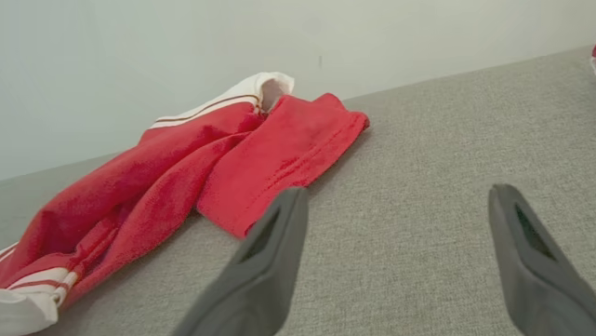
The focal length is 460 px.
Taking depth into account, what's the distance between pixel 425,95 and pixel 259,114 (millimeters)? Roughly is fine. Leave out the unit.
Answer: 149
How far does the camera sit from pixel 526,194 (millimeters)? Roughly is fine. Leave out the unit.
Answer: 232
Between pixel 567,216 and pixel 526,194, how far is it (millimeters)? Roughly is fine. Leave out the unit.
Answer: 28
